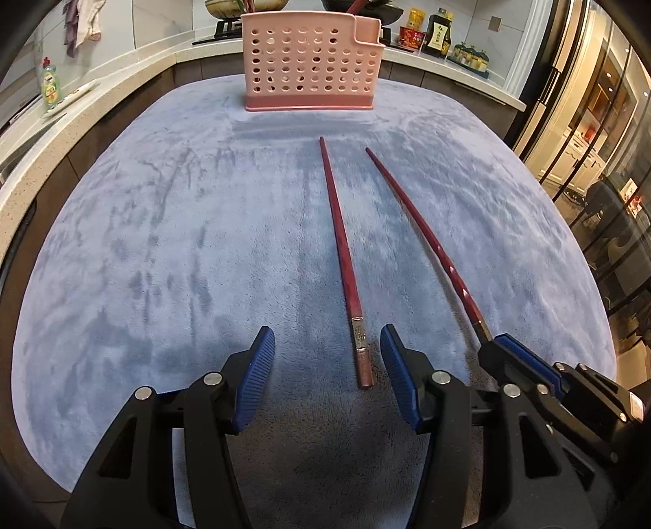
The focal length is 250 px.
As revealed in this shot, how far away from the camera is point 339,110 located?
303mm

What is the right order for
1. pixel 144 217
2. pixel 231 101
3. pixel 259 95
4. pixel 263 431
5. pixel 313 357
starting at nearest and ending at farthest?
pixel 263 431
pixel 313 357
pixel 144 217
pixel 259 95
pixel 231 101

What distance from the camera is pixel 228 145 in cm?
23.2

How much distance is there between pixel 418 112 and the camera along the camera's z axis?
340 millimetres

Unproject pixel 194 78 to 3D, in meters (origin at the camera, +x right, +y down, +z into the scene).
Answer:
(-0.408, -0.573, 0.534)

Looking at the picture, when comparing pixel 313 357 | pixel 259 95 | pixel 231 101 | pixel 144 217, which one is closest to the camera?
pixel 313 357

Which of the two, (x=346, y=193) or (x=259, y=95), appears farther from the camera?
(x=259, y=95)

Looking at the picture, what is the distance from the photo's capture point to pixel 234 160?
0.22m

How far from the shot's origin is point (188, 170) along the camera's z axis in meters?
0.21

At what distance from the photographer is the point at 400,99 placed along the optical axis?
36.7 cm

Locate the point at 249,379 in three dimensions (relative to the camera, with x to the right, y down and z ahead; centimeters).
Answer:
(-2.8, 4.2, 8.1)

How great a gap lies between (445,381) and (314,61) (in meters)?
0.34

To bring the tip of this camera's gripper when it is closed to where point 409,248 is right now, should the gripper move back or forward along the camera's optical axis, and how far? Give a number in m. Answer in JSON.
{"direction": "forward", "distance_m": 0.045}

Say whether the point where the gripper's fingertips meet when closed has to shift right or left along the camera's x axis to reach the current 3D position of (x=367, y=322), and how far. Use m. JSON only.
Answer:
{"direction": "right", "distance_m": 0.024}

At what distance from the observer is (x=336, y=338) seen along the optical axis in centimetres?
13.6

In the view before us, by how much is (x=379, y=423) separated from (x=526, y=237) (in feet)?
0.76

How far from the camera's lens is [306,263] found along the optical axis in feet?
0.53

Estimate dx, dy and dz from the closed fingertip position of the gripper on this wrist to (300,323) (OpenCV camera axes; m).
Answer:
(-0.015, -0.001, 0.008)

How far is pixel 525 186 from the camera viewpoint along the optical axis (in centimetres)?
26.6

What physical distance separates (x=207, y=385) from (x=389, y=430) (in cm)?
9.5

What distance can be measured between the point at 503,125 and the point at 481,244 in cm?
105.5

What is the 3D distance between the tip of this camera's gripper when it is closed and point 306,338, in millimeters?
13

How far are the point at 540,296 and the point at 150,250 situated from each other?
32.7cm

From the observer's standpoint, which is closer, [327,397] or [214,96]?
[327,397]

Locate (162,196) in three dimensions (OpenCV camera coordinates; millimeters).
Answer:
(-148, -61, 185)

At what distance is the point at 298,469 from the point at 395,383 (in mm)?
69

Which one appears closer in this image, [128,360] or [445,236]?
[128,360]
